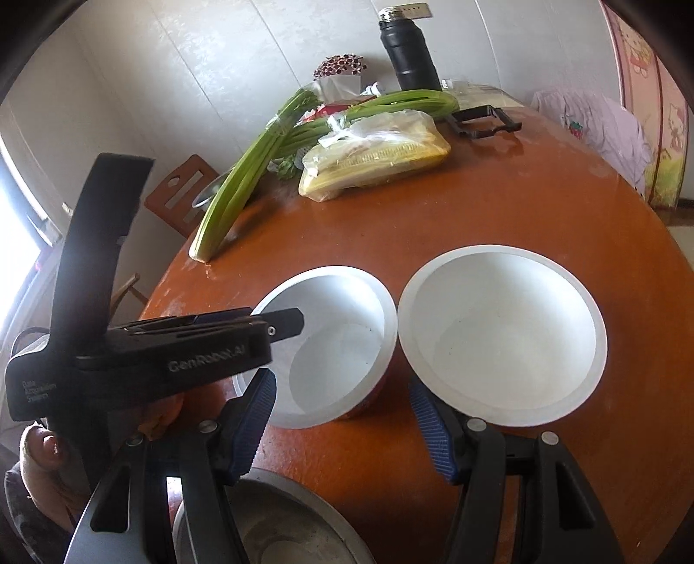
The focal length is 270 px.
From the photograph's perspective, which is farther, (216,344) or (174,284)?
(174,284)

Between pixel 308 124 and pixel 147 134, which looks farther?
pixel 147 134

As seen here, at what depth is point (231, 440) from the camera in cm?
7.1

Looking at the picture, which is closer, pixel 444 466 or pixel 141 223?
pixel 444 466

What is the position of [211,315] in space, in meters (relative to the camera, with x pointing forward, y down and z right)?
(0.168, 0.008, -0.091)

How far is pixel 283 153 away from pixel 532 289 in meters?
0.479

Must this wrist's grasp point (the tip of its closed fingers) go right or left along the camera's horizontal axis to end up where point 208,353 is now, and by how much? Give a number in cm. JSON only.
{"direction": "left", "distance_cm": 5.2}

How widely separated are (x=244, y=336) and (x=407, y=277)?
15.7 centimetres

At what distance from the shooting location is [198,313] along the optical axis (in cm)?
32.4

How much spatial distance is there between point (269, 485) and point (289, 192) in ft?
1.467

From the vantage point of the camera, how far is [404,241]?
0.252 metres

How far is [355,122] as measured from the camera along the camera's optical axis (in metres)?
0.332

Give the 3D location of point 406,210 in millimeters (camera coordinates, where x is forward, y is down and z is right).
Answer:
(282, -105, 71)

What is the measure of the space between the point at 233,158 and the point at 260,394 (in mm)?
1333

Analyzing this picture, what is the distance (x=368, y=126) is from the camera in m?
0.333

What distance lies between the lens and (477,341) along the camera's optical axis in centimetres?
15.6

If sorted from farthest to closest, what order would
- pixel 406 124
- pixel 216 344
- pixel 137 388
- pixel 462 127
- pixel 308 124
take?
pixel 308 124, pixel 462 127, pixel 406 124, pixel 216 344, pixel 137 388

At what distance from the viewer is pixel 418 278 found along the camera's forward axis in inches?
5.93

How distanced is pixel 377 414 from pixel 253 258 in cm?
26.9

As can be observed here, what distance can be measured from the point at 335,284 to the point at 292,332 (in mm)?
42

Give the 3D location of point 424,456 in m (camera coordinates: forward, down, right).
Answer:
(0.135, 0.091, 0.048)

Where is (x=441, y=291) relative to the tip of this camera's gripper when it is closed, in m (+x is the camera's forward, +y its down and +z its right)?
(0.027, -0.044, 0.059)

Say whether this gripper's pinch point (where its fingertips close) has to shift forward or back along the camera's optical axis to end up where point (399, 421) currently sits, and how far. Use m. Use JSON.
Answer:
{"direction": "forward", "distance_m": 0.025}

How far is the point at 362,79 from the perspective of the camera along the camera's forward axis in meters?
0.696

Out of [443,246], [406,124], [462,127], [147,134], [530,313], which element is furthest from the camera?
[147,134]

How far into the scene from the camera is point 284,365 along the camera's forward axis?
0.594 feet

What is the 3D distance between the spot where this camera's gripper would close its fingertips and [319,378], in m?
0.046
